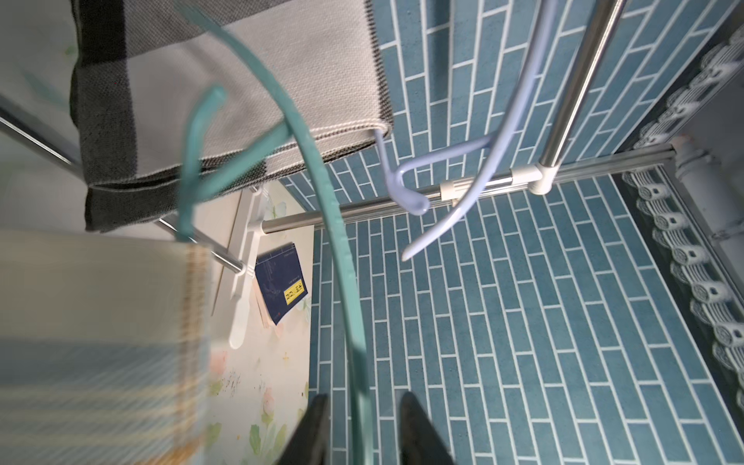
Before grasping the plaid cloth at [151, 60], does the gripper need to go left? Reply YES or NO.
YES
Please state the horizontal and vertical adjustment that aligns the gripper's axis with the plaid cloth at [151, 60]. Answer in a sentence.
The in-plane displacement from the gripper axis to the plaid cloth at [151, 60] amounts to 0.139 meters left and 0.115 meters up.
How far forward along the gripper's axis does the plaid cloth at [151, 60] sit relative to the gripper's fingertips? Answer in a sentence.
The approach-axis offset between the TCP and the plaid cloth at [151, 60] is 0.143 meters.
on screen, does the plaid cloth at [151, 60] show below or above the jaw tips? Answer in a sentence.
In the image, the plaid cloth at [151, 60] is above the jaw tips.
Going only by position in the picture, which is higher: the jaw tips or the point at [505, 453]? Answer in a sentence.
In the picture, the jaw tips appear higher than the point at [505, 453].
